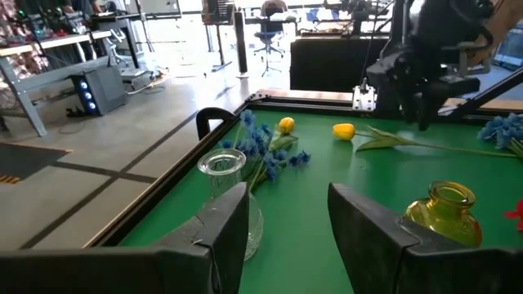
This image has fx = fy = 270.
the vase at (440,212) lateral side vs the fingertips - Right
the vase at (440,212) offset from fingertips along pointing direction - 0.101 metres
